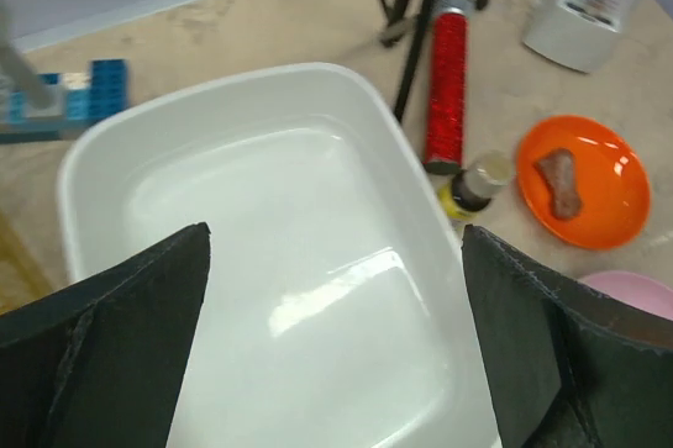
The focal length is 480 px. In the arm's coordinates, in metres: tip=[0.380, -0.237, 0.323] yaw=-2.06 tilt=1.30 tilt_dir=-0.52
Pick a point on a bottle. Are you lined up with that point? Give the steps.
Bottle: at (472, 188)
Going straight down, the gripper lands at: (302, 335)
Gap right in the picture ≈ 0.115 m
Gap up in the picture ≈ 0.092 m
Picture right, in the arm's axes = (cos(yaw), sin(yaw)) = (cos(-2.06), sin(-2.06)) = (-0.470, -0.883)
Picture up, in the arm's axes = (-sin(yaw), cos(yaw)) = (0.883, -0.470)
Move = gap right * picture right + gap up * picture up = 0.115 * (-0.470, -0.883) + 0.092 * (0.883, -0.470) = (0.027, -0.145) m
New position = tip + move = (0.380, -0.237) + (0.027, -0.145) = (0.407, -0.382) m
Distance to move = sqrt(0.027^2 + (-0.145)^2) = 0.147 m
Lined up (within 0.02 m)? 0.147 >= 0.02, so no
